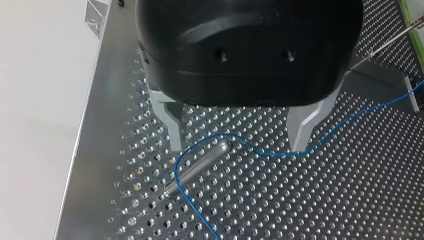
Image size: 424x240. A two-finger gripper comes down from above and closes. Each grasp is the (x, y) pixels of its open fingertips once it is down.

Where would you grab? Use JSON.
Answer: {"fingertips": [[208, 136], [214, 179]]}

